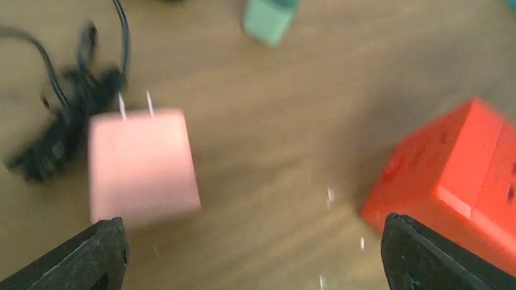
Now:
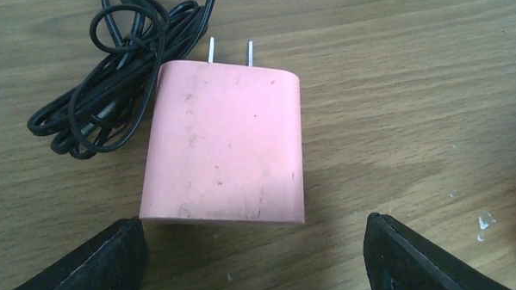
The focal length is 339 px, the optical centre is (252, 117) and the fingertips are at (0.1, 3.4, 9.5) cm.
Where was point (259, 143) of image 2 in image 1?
[163, 162]
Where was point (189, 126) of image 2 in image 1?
[114, 160]
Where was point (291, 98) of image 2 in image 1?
[181, 131]
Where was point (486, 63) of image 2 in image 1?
[332, 85]
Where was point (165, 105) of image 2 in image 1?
[95, 149]
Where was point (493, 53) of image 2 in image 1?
[336, 78]
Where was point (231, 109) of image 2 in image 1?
[141, 145]
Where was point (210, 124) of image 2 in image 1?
[128, 157]
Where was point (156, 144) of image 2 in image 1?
[93, 176]
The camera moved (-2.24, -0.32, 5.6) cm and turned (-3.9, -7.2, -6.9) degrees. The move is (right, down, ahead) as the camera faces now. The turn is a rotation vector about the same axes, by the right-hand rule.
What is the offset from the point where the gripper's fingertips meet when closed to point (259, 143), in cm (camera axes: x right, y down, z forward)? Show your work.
In image 1: (163, 162)
Lens distortion: small
Corrected for the turn = (163, 162) rotated by (3.9, 7.2, 6.9) degrees = (204, 130)
Disparity in x = 204 - 259 = -55 px
Pixels from centre = 204 - 252 = -48 px
Depth = (focal length * move right - pixels from centre * move ahead) / disparity = (339 * (-2.24) - (-48) * 5.6) / (-55) = (-759.36 - (-268.8)) / (-55) = -490.56 / (-55) = 8.9 cm
Right of the camera = (x - centre x) * depth / focal length = (259 - 252) * 8.9 / 339 = 0.2 cm
Down from the camera = (y - centre y) * depth / focal length = (143 - 117) * 8.9 / 339 = 0.7 cm
Offset = (right, down, depth) - fingertips = (0.2, 0.7, 8.9) - (0.1, 3.4, 9.5) = (0.1, -2.7, -0.6) cm
Is that point where the fingertips would close? no
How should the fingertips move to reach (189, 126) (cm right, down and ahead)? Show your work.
In image 1: (114, 160)
Lens distortion: small
Corrected for the turn = (114, 160) rotated by (3.9, 7.2, 6.9) degrees = (159, 122)
Disparity in x = 159 - 189 = -30 px
Pixels from centre = 159 - 252 = -93 px
Depth = (focal length * move right - pixels from centre * move ahead) / disparity = (339 * (-2.24) - (-93) * 5.6) / (-30) = (-759.36 - (-520.8)) / (-30) = -238.56 / (-30) = 8.0 cm
Right of the camera = (x - centre x) * depth / focal length = (189 - 252) * 8.0 / 339 = -1.5 cm
Down from the camera = (y - centre y) * depth / focal length = (126 - 117) * 8.0 / 339 = 0.2 cm
Offset = (right, down, depth) - fingertips = (-1.5, 0.2, 8.0) - (0.1, 3.4, 9.5) = (-1.6, -3.2, -1.5) cm
Is that point where the fingertips would close? no
